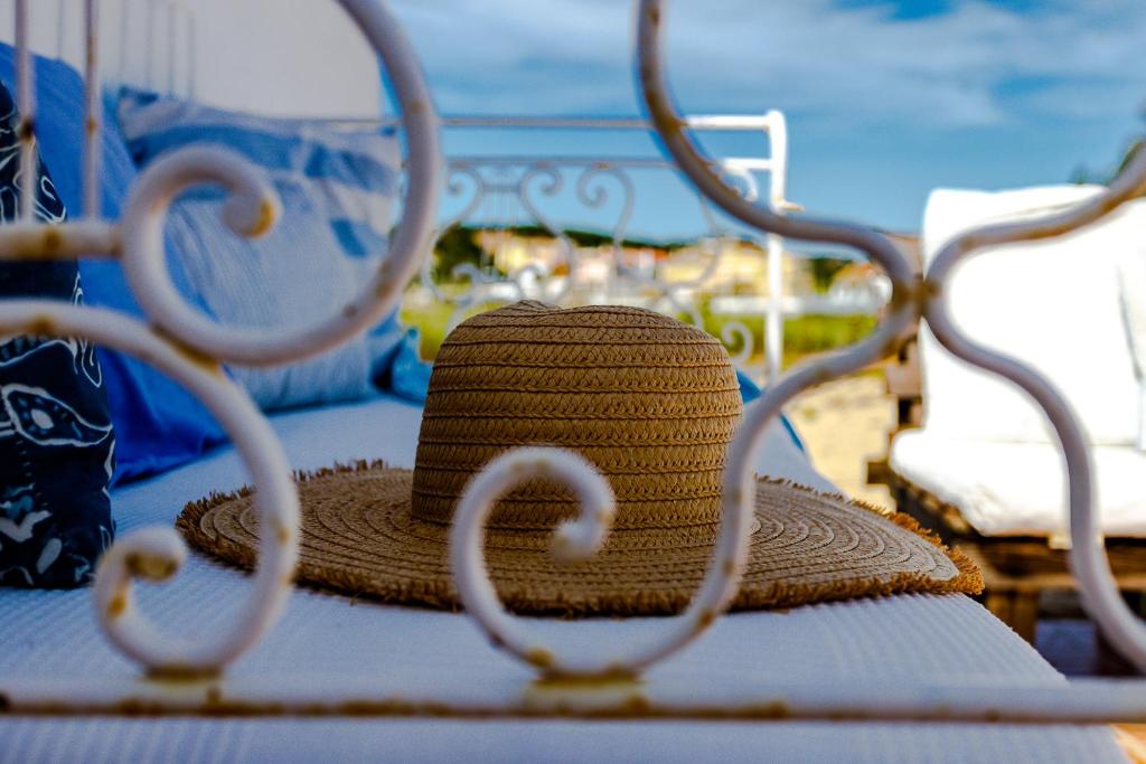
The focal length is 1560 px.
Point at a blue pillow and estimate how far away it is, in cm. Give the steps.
Position in the image: (293, 248)
Edge pixels: (202, 104), (369, 395)
Size in pixels = sqrt((369 - 202)**2 + (395 - 104)**2) = 336 px
Physical size ~ 30.4 cm
Depth = focal length * physical size / size in pixels = 1560 * 30.4 / 336 = 141.1 cm
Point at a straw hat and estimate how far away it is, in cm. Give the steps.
Position in the image: (630, 440)
Edge pixels: (195, 503), (974, 572)
Size in pixels = sqrt((974 - 195)**2 + (572 - 503)**2) = 782 px
Physical size ~ 42.5 cm
Depth = focal length * physical size / size in pixels = 1560 * 42.5 / 782 = 84.8 cm
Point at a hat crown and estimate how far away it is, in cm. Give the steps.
Position in the image: (583, 409)
Edge pixels: (425, 409), (739, 416)
Size in pixels = sqrt((739 - 425)**2 + (416 - 409)**2) = 314 px
Physical size ~ 17.2 cm
Depth = focal length * physical size / size in pixels = 1560 * 17.2 / 314 = 85.5 cm
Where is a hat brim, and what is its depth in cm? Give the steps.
Position in the image: (607, 583)
Edge pixels: (182, 531), (973, 566)
Size in pixels = sqrt((973 - 182)**2 + (566 - 531)**2) = 792 px
Physical size ~ 40.7 cm
Depth = focal length * physical size / size in pixels = 1560 * 40.7 / 792 = 80.2 cm
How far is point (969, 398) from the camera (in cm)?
151.3
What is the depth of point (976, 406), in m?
1.51
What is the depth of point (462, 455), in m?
0.85
